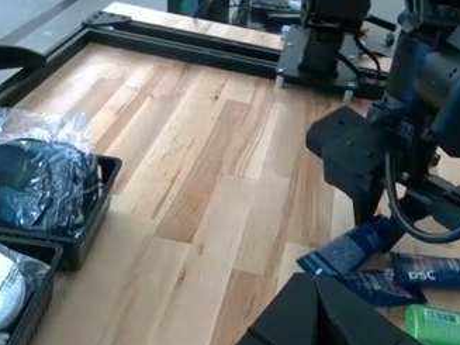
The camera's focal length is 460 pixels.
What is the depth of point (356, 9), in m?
0.638
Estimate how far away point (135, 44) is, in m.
0.739
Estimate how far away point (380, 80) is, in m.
0.733
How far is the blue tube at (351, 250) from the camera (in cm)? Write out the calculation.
Actual size ≈ 3.6 cm
Edges: (342, 234), (360, 266)
Apparent size = sqrt((360 - 342)^2 + (266 - 234)^2) = 37 px
Depth = focal length * actual size / apparent size = 460 * 3.6 / 37 = 44.8 cm
